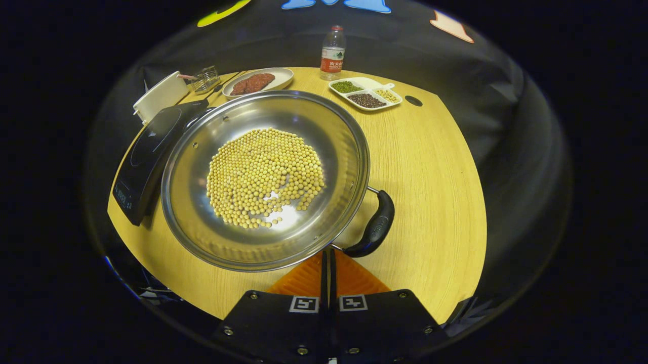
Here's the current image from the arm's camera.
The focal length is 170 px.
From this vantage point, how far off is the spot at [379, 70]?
39.9 centimetres.
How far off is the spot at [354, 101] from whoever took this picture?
30.6 centimetres.
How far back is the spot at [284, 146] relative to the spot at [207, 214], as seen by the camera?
5.3 centimetres.
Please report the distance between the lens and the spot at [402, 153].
25.9 centimetres.
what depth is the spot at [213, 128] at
20.9 centimetres.
